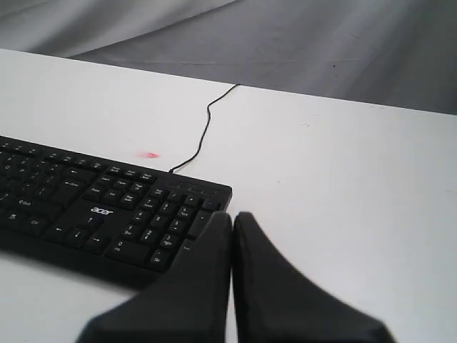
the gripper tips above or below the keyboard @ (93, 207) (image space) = below
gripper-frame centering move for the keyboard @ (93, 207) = 13.1 cm left; 9.4 cm down
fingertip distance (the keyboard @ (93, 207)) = 26.3 cm
